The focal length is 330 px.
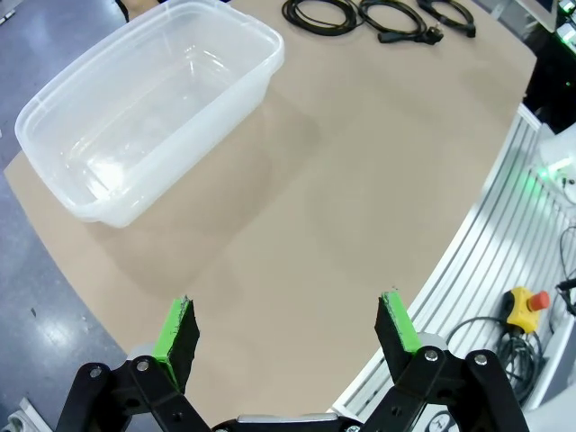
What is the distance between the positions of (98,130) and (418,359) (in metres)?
0.485

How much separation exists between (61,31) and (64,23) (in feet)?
0.279

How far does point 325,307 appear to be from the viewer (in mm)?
394

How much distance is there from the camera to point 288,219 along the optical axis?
0.423m

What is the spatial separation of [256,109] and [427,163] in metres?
0.281

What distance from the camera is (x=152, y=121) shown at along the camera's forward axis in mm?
432

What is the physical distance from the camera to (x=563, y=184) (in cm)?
68.2

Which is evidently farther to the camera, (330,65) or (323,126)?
(330,65)

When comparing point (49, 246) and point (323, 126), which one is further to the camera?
point (323, 126)

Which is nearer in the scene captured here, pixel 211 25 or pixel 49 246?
pixel 49 246

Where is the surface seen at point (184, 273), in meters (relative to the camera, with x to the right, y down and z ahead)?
(-0.125, 0.064, 0.384)

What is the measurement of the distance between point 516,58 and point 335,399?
3.028 feet

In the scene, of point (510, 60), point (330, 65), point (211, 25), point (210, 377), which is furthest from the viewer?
point (510, 60)

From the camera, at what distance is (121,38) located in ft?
1.184

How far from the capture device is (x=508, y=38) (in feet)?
2.239

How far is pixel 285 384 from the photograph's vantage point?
0.358 meters

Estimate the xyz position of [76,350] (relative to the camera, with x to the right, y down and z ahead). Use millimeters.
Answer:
(-873, 536, 1077)

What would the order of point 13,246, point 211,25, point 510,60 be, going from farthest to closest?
point 13,246 > point 510,60 > point 211,25

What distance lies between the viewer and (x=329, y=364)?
0.372 m

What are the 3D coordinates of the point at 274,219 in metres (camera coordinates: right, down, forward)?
(-0.015, -0.003, 0.421)

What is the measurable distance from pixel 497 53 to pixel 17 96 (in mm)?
2358

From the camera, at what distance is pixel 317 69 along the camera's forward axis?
0.511 meters

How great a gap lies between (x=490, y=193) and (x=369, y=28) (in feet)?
1.523
